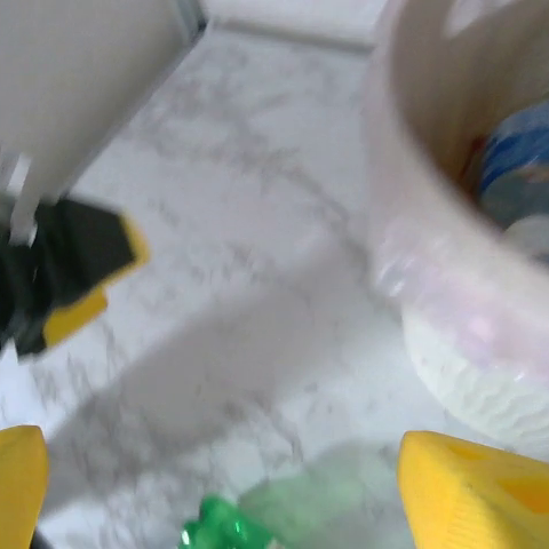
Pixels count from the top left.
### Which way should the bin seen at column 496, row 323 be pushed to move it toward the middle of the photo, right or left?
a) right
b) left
b

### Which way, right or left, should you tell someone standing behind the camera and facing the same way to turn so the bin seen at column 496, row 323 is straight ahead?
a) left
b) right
b

